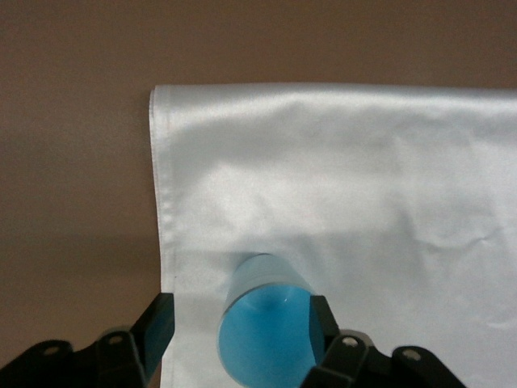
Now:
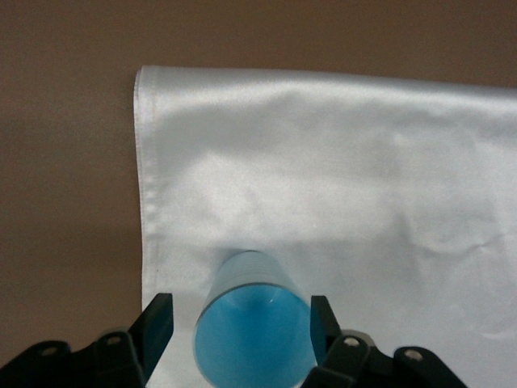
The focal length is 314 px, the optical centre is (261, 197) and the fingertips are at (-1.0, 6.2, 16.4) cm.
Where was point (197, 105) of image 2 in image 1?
[208, 119]
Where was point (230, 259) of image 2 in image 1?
[244, 263]
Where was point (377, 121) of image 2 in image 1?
[377, 126]
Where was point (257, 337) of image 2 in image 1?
[274, 335]
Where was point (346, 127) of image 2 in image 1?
[349, 133]
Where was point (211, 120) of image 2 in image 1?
[221, 132]
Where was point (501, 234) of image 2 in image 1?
[500, 227]
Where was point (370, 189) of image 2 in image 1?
[374, 190]
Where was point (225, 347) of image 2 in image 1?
[246, 346]
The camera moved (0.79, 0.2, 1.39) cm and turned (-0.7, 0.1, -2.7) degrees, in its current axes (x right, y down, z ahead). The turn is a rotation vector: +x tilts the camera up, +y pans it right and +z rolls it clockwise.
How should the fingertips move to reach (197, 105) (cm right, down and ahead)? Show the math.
Same point in image 1: (208, 119)
Lens distortion: small
Without the rotation = (208, 119) rotated by (0.7, -0.1, 2.7) degrees = (211, 112)
Shift in x = 211 − 197 = 14 px
Pixels from centre = 211 − 261 = -50 px
Depth = (focal length × move right − pixels from centre × move ahead) ÷ shift = (314 × 0.79 − (-50) × 1.39) ÷ 14 = (248.06 − (-69.5)) ÷ 14 = 317.56 ÷ 14 = 22.7 cm
Right of the camera = (x − centre x) × depth ÷ focal length = (197 − 261) × 22.7 ÷ 314 = -4.6 cm
Down from the camera = (y − centre y) × depth ÷ focal length = (105 − 197) × 22.7 ÷ 314 = -6.7 cm
From the fingertips = (right, down, depth) − fingertips = (-4.6, -6.7, 22.7) − (-1.0, 6.2, 16.4) = (-3.6, -12.9, 6.3) cm
Would closing now pinch that exact spot? no
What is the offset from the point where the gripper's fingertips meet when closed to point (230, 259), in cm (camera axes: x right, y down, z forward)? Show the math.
Same point in image 1: (244, 263)
Lens distortion: small
Without the rotation = (244, 263) rotated by (0.7, -0.1, 2.7) degrees = (241, 258)
Shift in x = 241 − 230 = 11 px
Pixels from centre = 241 − 261 = -20 px
Depth = (focal length × move right − pixels from centre × move ahead) ÷ shift = (314 × 0.79 − (-20) × 1.39) ÷ 11 = (248.06 − (-27.8)) ÷ 11 = 275.86 ÷ 11 = 25.1 cm
Right of the camera = (x − centre x) × depth ÷ focal length = (230 − 261) × 25.1 ÷ 314 = -2.5 cm
Down from the camera = (y − centre y) × depth ÷ focal length = (259 − 197) × 25.1 ÷ 314 = 5.0 cm
From the fingertips = (right, down, depth) − fingertips = (-2.5, 5.0, 25.1) − (-1.0, 6.2, 16.4) = (-1.5, -1.2, 8.7) cm
Would closing now pinch that exact spot? no
